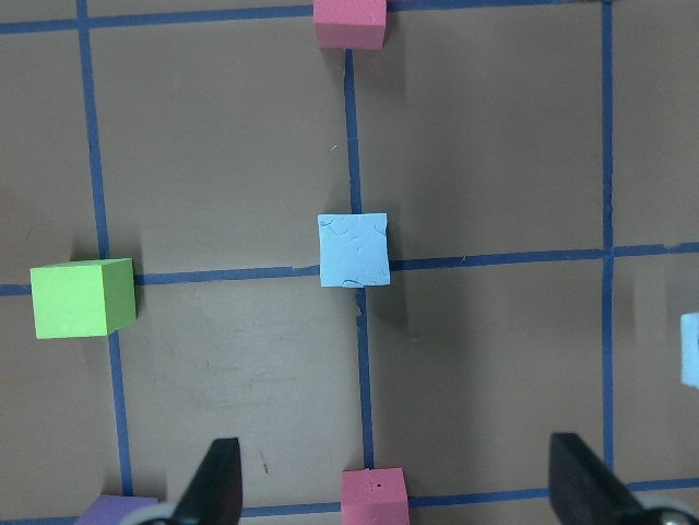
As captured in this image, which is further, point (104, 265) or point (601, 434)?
point (601, 434)

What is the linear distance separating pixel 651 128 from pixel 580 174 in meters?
0.08

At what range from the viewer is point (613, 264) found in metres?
0.48

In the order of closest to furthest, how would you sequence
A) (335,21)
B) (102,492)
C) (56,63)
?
(335,21)
(56,63)
(102,492)

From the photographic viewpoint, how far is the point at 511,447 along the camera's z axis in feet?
1.64

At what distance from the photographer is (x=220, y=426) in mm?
492

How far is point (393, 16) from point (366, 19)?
5.9 centimetres

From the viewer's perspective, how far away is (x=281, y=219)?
1.560 ft

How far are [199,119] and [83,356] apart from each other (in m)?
0.25

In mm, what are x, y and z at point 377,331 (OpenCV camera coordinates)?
(24, 65, 486)

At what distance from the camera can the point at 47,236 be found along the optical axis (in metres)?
0.47

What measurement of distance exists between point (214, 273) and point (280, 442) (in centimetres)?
17.6

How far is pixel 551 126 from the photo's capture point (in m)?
0.47

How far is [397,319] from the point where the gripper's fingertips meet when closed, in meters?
0.33

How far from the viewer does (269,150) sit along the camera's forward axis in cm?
47.0

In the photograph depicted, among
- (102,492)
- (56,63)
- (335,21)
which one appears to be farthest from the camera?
(102,492)

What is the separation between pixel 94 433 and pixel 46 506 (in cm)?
9.1

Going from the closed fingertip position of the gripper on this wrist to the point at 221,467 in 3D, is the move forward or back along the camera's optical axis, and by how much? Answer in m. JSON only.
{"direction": "back", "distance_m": 0.032}

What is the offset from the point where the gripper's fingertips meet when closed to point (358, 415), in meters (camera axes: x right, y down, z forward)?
(-0.006, 0.089, 0.333)

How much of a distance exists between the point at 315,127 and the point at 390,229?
11.7cm

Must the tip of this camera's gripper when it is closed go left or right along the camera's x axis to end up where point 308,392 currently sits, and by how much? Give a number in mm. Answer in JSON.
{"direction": "left", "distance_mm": 55}

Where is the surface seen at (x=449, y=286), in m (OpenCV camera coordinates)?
(0.093, 0.020, 0.483)

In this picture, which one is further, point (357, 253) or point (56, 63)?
point (56, 63)

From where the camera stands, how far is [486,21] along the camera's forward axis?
0.46 meters

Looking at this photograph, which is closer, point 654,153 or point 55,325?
point 55,325

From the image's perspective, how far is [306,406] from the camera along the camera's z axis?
49.2cm

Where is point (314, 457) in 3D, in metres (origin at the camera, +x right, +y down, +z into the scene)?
(-0.038, 0.189, 0.497)
